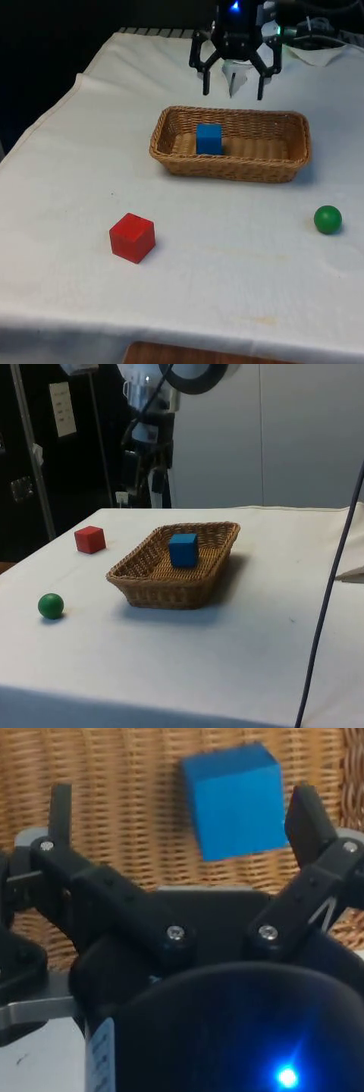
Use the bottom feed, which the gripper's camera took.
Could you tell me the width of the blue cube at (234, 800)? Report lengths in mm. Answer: 52 millimeters
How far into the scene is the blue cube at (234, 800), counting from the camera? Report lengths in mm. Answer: 352 millimeters
